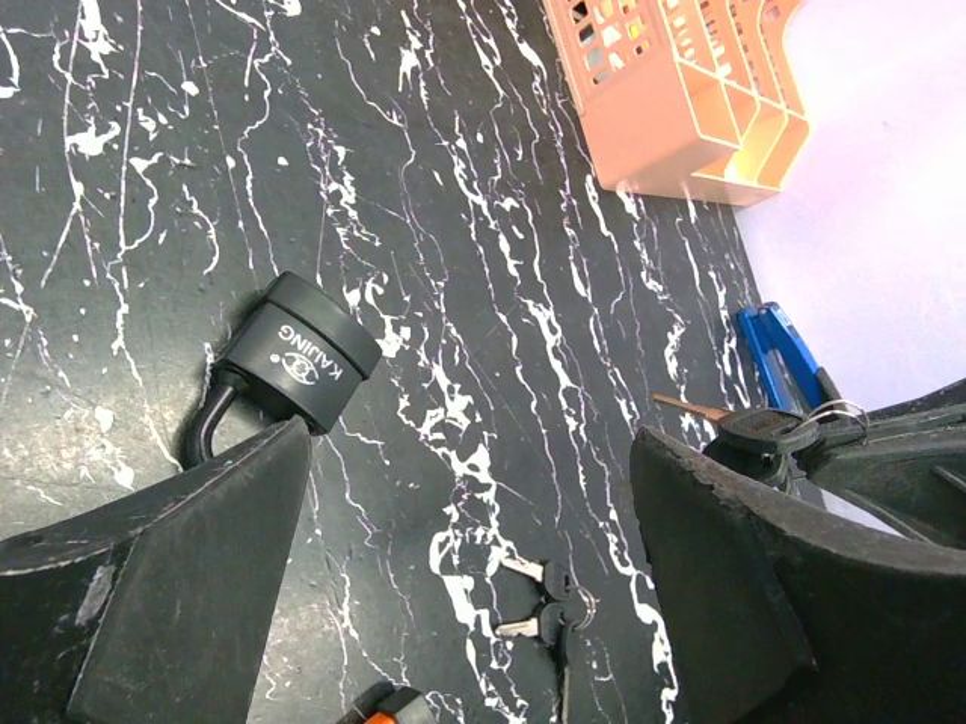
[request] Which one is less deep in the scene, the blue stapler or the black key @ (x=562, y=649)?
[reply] The black key.
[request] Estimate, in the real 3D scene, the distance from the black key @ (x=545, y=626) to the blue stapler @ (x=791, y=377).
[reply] 44 cm.
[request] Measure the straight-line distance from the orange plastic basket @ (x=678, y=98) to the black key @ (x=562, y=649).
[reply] 38 cm.
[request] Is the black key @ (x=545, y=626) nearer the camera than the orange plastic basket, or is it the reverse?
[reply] The black key.
